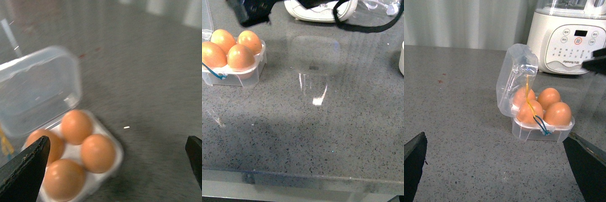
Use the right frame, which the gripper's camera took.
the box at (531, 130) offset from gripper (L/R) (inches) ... right: 3
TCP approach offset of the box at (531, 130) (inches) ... 5
